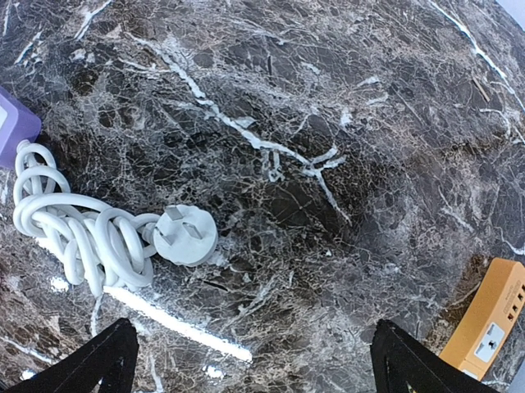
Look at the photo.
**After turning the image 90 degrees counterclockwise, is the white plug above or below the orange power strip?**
below

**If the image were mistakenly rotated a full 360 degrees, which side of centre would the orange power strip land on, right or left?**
right

